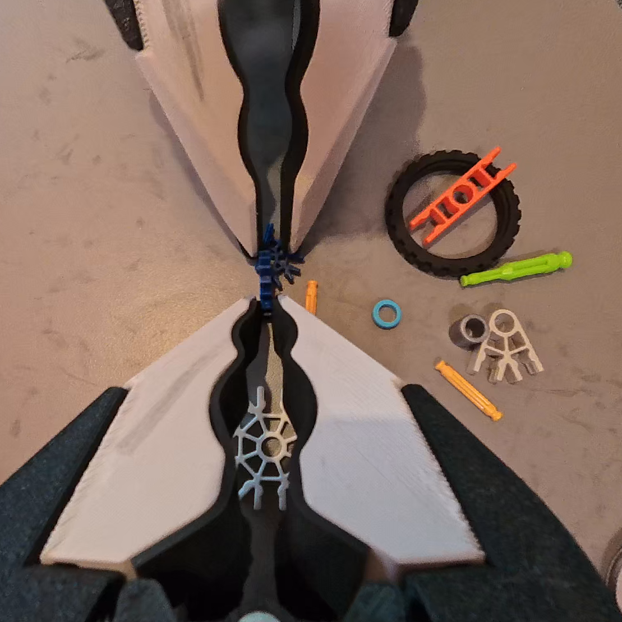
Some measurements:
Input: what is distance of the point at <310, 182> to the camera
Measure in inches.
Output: ~5.2 inches.
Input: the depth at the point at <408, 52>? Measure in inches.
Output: ~7.3 inches.
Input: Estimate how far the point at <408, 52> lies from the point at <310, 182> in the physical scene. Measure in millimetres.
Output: ~88 millimetres.
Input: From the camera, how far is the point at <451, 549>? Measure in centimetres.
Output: ~6.4 centimetres.
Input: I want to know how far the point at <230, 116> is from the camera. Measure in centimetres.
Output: ~11.9 centimetres.
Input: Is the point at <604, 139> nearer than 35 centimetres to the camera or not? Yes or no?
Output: Yes.
